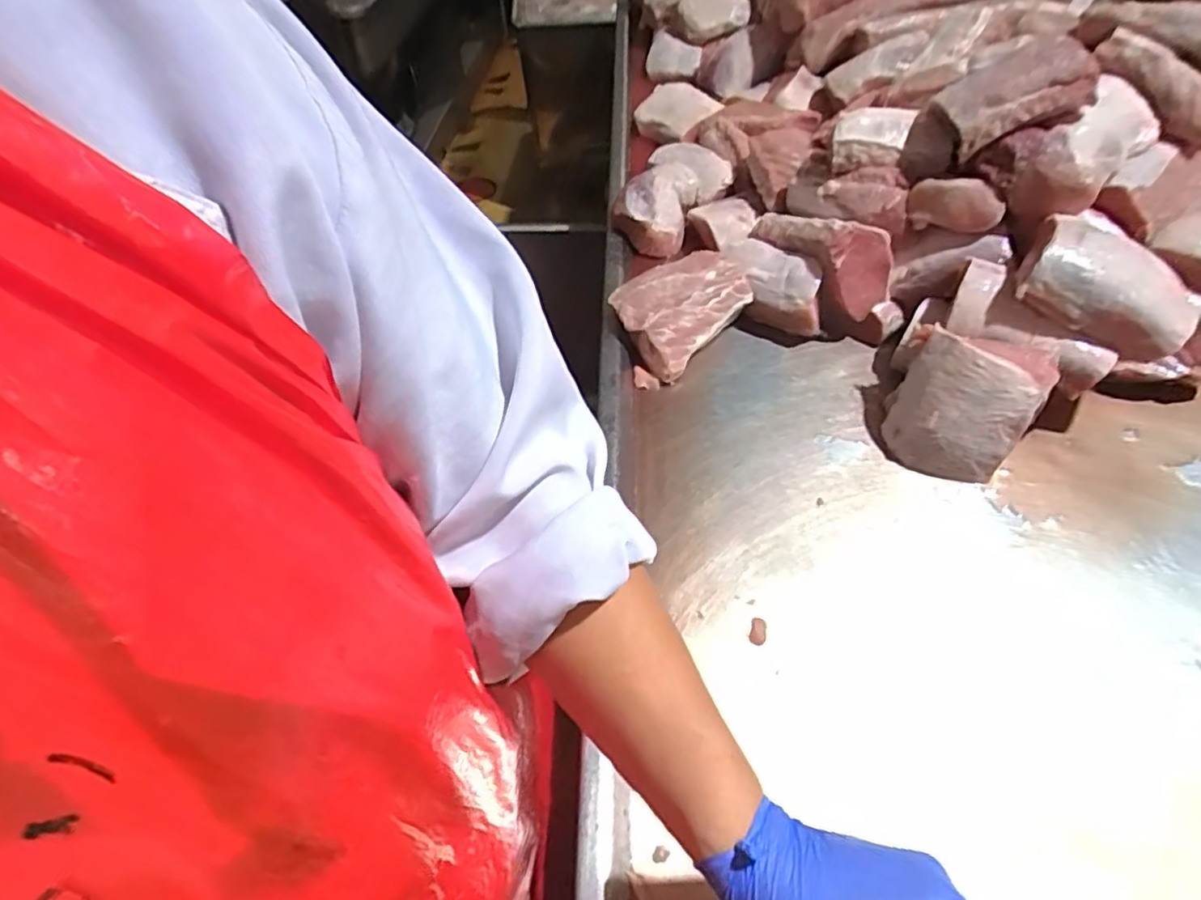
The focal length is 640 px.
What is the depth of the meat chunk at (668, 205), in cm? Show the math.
Edge pixels: (710, 150), (633, 247)
True span ≈ 19.5 cm
Apparent span = √((710 - 633)² + (247 - 150)²) = 124 px
Depth = focal length · true span / apparent span = 640 · 19.5 / 124 = 100.6 cm
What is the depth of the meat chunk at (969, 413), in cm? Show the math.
Edge pixels: (1002, 342), (925, 474)
True span ≈ 16.8 cm
Apparent span = √((1002 - 925)² + (474 - 342)²) = 153 px
Depth = focal length · true span / apparent span = 640 · 16.8 / 153 = 70.3 cm
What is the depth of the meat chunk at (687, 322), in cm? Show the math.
Edge pixels: (632, 342), (746, 275)
True span ≈ 17.4 cm
Apparent span = √((746 - 632)² + (342 - 275)²) = 132 px
Depth = focal length · true span / apparent span = 640 · 17.4 / 132 = 84.4 cm
